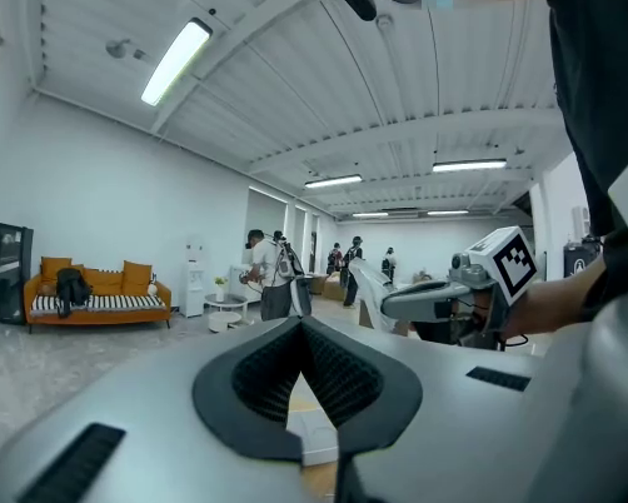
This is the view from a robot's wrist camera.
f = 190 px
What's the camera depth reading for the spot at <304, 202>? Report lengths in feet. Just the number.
17.9
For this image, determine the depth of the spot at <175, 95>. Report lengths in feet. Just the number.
4.5
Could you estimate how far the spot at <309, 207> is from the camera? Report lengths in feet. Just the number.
18.5
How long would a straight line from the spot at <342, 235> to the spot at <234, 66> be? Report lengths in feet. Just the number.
17.9
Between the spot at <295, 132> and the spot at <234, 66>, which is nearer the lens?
spot at <234, 66>
